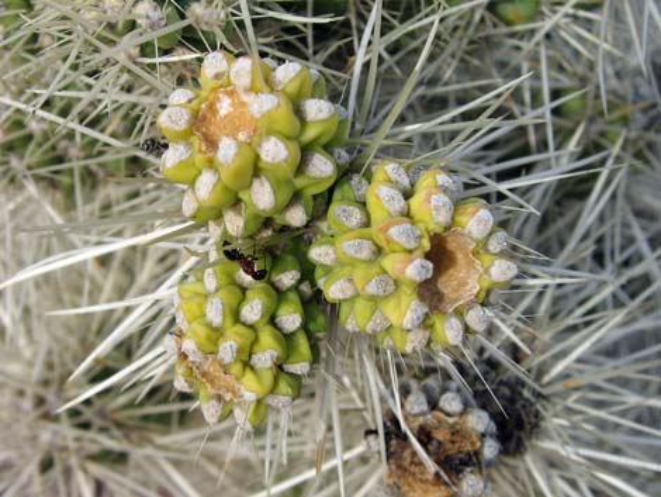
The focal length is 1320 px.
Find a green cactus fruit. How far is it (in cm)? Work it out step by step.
Pixel: (408, 256)
Edges: (329, 209), (490, 313)
Span in pixels = √((490 − 329)² + (313 − 209)²) = 192 px
Real span ≈ 2.8 cm
Distance from the camera = focal length × real span ÷ span in pixels = 1320 × 2.8 ÷ 192 = 19.2 cm
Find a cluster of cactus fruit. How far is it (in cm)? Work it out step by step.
Pixel: (310, 237)
Edges: (163, 110), (450, 347)
Span in pixels = √((450 − 163)² + (347 − 110)²) = 372 px
Real span ≈ 5.4 cm
Distance from the camera = focal length × real span ÷ span in pixels = 1320 × 5.4 ÷ 372 = 19.2 cm
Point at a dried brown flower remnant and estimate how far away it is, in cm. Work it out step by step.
Pixel: (452, 272)
Edges: (443, 311), (459, 230)
Span in pixels = √((459 − 443)² + (311 − 230)²) = 83 px
Real span ≈ 1.2 cm
Distance from the camera = focal length × real span ÷ span in pixels = 1320 × 1.2 ÷ 83 = 19.1 cm
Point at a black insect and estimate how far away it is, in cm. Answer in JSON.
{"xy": [245, 262], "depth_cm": 20.1}
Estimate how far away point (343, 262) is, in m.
0.195
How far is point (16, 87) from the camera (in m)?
0.257
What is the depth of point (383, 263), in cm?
18.9
